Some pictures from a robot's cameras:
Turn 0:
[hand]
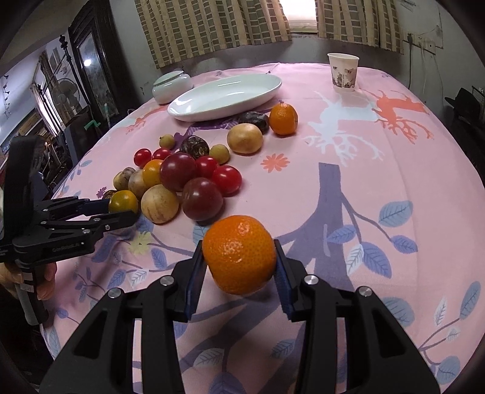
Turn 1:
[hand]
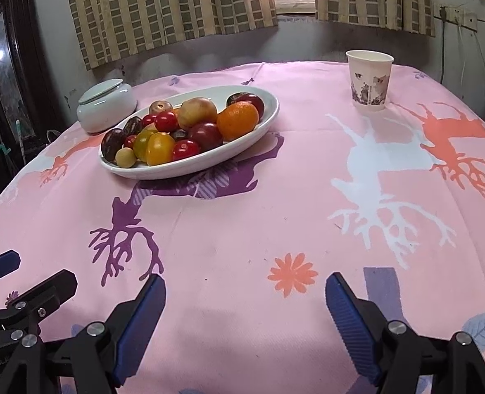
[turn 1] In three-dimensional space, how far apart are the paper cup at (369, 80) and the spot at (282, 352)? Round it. 34 cm
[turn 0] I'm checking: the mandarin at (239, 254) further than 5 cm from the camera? yes
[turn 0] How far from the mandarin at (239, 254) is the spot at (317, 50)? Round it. 114 cm
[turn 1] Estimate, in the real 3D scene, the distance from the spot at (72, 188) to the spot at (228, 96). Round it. 28 cm
